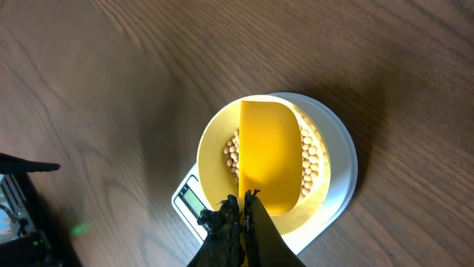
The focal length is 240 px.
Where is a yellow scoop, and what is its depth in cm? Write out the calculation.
Position in the image: (270, 159)
Endpoints: (239, 157), (301, 158)
Apparent size = √((301 - 239)² + (158 - 157)²) = 62 px
Real size ≈ 3.1 cm
Distance from the camera = focal length × real size / apparent size = 240 × 3.1 / 62 = 12.0 cm
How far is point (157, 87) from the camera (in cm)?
36.1
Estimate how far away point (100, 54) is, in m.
0.422
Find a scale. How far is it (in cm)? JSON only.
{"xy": [189, 202], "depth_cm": 30.6}
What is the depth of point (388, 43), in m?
0.235
